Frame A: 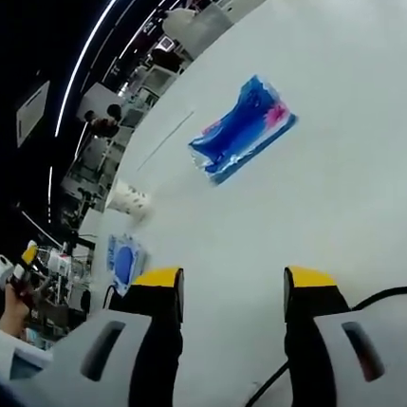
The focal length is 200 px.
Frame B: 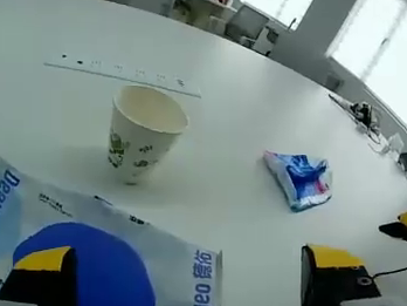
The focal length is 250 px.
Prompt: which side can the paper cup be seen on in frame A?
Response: left

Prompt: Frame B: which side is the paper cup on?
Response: left

